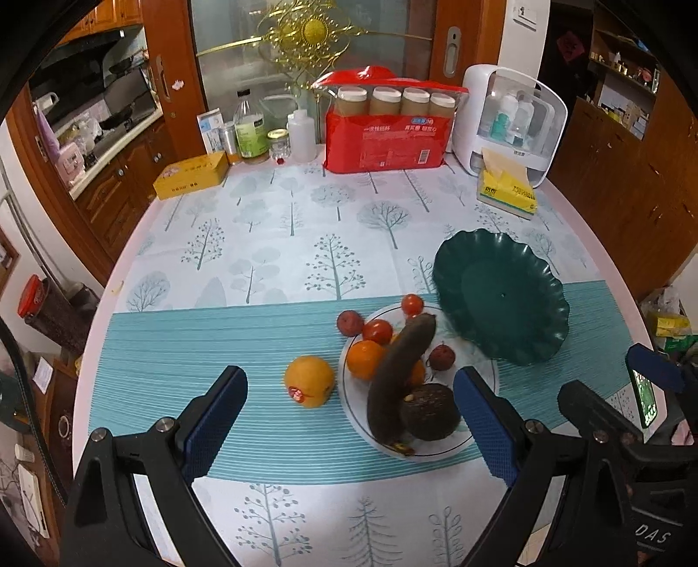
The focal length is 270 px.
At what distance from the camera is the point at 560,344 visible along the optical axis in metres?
0.286

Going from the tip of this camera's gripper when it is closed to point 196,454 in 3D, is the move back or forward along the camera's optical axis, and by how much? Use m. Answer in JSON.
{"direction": "back", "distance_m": 0.068}

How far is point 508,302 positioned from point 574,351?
15.1 cm

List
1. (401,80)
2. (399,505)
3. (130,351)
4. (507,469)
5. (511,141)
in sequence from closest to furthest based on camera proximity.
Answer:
1. (507,469)
2. (399,505)
3. (130,351)
4. (401,80)
5. (511,141)

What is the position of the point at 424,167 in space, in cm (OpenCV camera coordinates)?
(18.0, -30.2, 56.3)

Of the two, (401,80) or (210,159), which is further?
(210,159)

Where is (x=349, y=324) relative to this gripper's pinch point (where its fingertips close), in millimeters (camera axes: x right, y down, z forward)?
(3, -1, 180)

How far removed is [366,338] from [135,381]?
33.0cm

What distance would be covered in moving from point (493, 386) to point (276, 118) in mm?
695

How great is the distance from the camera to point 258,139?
53.1 centimetres

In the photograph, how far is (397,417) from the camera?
0.242 m

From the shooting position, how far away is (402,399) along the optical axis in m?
0.239

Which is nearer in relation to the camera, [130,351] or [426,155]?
[130,351]

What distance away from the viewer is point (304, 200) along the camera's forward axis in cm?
48.5

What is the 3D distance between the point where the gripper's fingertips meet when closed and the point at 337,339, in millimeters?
198

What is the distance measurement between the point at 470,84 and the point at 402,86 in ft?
0.582

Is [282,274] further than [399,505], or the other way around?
[282,274]

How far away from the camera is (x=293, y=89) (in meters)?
0.539

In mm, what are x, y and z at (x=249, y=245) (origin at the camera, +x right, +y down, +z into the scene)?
(-162, -82, 417)

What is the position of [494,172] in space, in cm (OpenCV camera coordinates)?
(30.9, -26.0, 46.2)

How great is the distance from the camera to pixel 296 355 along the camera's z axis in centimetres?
31.4

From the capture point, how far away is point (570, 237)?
1.509 feet

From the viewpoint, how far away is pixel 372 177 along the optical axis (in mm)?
535

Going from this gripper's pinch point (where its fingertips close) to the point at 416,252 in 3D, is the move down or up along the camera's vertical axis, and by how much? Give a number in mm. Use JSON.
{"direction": "up", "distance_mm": 103}

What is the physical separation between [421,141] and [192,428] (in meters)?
0.602

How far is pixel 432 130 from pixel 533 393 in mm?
522

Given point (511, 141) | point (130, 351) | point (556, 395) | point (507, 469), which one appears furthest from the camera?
point (511, 141)
